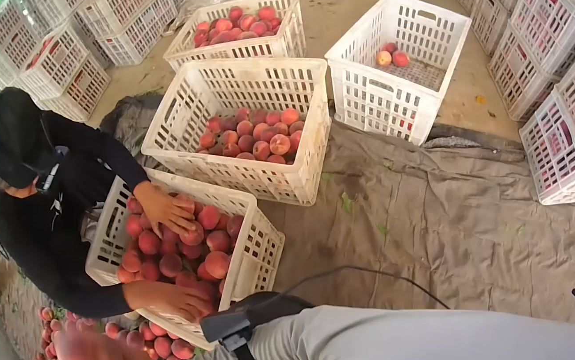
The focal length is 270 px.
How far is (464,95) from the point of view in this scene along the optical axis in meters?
0.923

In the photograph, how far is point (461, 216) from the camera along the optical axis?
0.737m

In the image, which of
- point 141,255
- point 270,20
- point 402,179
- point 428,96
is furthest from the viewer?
point 270,20

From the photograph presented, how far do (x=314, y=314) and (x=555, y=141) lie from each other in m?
0.956

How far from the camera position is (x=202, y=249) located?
74.6cm

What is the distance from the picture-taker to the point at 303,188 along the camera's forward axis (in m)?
0.745

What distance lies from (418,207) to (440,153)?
0.210 metres

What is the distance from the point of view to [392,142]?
0.847 meters

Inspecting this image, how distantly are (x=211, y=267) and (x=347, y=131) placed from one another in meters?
0.613

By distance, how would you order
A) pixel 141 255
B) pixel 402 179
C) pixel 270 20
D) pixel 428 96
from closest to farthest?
pixel 428 96
pixel 141 255
pixel 402 179
pixel 270 20

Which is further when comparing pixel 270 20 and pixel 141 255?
pixel 270 20

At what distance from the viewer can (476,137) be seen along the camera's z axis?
813 mm

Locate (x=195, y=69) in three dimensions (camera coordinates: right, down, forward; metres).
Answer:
(-0.328, -0.367, 0.834)

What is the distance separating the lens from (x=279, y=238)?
811 mm

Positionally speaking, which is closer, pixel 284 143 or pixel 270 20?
pixel 284 143

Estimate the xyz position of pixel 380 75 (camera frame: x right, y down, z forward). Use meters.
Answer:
(0.239, -0.285, 0.661)

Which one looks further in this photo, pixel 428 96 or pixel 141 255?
pixel 141 255

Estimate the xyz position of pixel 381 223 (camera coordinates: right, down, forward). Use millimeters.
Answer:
(287, 133, 791)

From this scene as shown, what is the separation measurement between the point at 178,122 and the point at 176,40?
1.330 feet

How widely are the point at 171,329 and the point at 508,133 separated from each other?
4.290ft

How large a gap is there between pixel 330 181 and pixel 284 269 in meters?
0.321

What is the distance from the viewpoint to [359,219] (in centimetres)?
81.3

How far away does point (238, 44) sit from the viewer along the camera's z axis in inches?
33.59
